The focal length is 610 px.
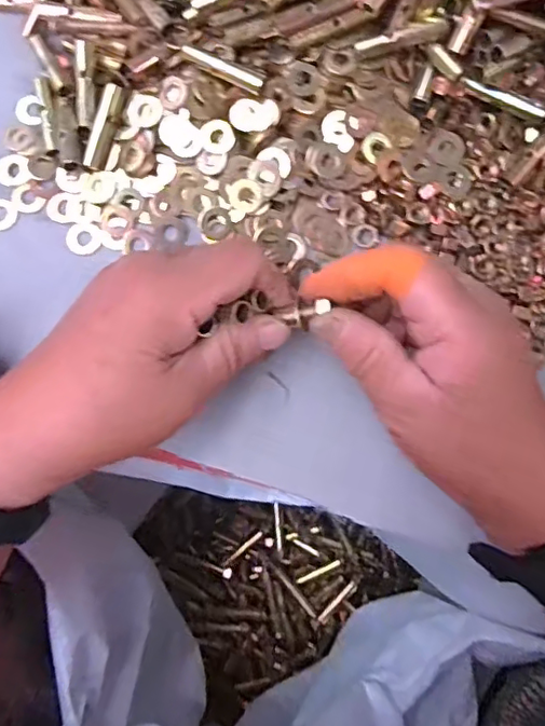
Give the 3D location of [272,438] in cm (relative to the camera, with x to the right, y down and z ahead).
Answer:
(0.0, 3.4, 30.3)

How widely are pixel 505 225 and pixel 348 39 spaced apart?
0.12 meters

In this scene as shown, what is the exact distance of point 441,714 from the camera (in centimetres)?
44.2

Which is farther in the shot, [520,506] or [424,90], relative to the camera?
[424,90]

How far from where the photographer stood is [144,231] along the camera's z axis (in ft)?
1.00

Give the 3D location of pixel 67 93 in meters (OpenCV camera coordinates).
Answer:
(-0.105, -0.137, 0.289)

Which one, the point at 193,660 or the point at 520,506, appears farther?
the point at 193,660

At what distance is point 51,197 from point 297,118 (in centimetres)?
13.2

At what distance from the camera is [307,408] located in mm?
302

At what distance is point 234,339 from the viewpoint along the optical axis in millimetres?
256

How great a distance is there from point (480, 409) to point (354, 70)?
168mm

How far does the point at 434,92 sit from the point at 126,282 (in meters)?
0.18

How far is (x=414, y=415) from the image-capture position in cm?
23.9

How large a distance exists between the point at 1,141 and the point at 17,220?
0.04 metres

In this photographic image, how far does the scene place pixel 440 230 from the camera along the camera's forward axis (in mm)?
301

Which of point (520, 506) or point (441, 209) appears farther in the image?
point (441, 209)

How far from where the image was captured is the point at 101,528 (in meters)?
0.42

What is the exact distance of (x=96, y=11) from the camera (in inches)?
11.39

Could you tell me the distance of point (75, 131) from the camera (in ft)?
0.96

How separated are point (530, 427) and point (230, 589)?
0.42m

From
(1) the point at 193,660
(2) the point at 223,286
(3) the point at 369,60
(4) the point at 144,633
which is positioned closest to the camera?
(2) the point at 223,286

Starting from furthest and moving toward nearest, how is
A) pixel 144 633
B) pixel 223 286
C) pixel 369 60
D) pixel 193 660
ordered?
pixel 193 660, pixel 144 633, pixel 369 60, pixel 223 286

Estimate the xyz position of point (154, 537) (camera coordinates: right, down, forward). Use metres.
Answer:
(-0.117, 0.166, 0.639)
